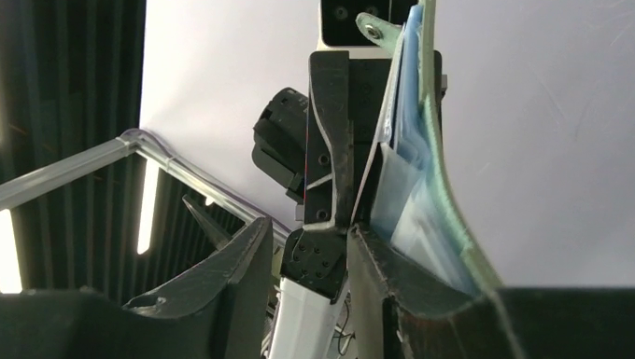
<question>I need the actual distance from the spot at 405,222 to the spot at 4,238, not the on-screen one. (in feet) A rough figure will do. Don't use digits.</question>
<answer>Nine feet</answer>
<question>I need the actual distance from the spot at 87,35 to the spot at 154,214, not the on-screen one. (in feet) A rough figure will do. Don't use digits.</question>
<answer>Six feet</answer>
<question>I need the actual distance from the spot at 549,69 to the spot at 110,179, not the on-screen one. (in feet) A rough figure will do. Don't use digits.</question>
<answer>Nine feet</answer>
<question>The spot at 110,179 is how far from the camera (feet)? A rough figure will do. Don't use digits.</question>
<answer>Nine feet</answer>
